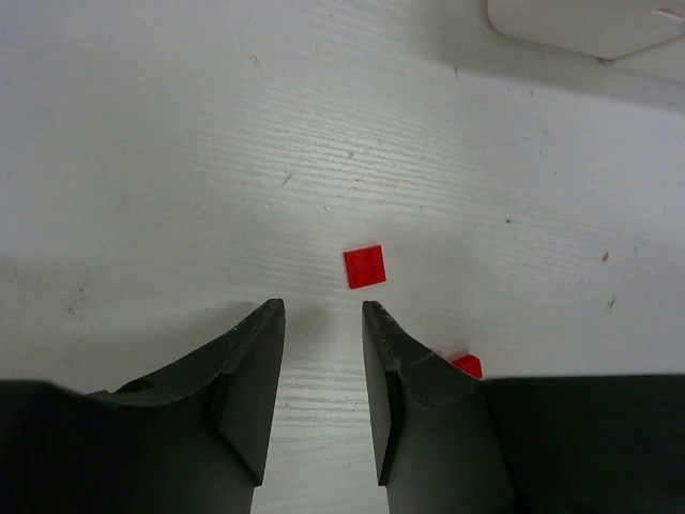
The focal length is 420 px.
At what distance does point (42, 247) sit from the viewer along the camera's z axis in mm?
136

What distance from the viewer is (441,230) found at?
0.620 ft

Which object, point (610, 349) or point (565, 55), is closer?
point (565, 55)

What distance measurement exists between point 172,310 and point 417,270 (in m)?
0.102

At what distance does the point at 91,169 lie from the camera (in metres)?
0.139

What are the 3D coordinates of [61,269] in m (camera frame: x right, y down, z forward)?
(-0.095, 0.002, 0.138)

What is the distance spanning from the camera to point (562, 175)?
8.33 inches

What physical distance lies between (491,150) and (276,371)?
13.9 centimetres

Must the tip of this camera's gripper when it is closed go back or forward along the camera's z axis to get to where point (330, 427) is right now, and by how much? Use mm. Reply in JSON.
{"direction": "forward", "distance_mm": 28}

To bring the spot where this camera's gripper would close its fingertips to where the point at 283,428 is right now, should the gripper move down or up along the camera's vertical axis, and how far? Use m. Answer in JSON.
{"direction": "down", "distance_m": 0.051}

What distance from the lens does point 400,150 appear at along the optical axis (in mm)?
179

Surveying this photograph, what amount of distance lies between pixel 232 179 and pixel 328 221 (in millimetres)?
40

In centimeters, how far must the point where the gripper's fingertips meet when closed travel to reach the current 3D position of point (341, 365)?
3.9

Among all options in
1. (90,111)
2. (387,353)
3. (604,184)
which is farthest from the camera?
(604,184)

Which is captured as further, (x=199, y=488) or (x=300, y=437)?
(x=300, y=437)

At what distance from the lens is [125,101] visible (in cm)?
14.1

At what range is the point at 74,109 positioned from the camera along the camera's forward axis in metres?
0.136

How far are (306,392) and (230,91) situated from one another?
121 millimetres

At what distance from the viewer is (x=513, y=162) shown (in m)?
0.200

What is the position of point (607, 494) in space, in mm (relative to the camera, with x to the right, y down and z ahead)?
(18, 16, 29)

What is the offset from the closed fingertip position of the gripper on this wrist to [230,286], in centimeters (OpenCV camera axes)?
(-3.8, -0.7, 0.9)

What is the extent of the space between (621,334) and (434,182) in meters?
0.150

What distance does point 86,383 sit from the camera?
0.471 ft

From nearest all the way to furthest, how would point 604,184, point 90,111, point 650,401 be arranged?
1. point 650,401
2. point 90,111
3. point 604,184

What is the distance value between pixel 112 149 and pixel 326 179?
0.252 ft

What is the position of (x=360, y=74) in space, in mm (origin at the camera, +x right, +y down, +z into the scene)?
(6, -77, 170)

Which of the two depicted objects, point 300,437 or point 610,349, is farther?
point 610,349
